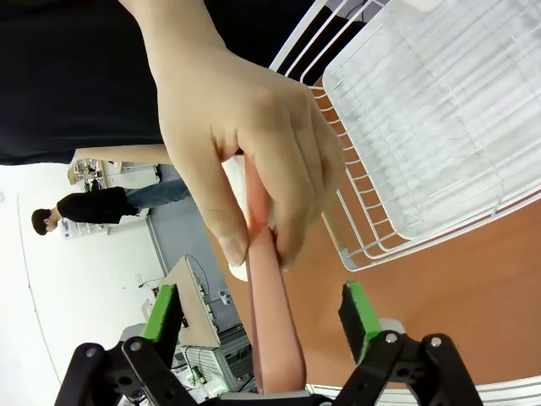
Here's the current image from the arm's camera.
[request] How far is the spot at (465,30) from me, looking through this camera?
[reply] approximately 29.1 cm
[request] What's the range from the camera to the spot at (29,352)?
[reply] approximately 271.6 cm
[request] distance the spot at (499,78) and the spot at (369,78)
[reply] approximately 20.7 cm
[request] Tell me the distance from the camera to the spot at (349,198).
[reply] approximately 53.1 cm
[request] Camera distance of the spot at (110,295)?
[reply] approximately 379.3 cm
